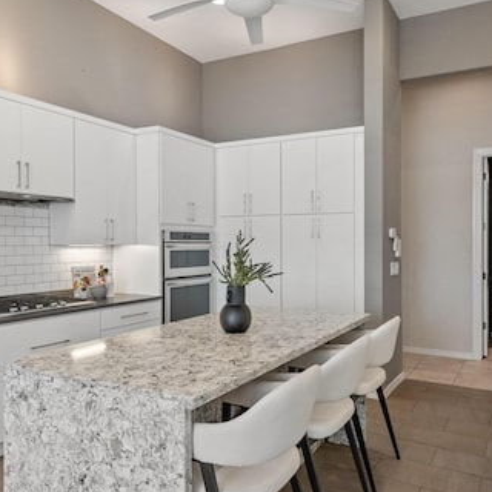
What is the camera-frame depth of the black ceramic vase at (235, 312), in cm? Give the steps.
Opposite edges: (235, 285), (235, 334)
Physical span across the view: about 24.2 cm
Span in the image = 334 - 285 = 49 px
Focal length: about 490 px
Distance from the camera = focal length * physical span / span in the image = 490 * 24.2 / 49 = 242.0 cm
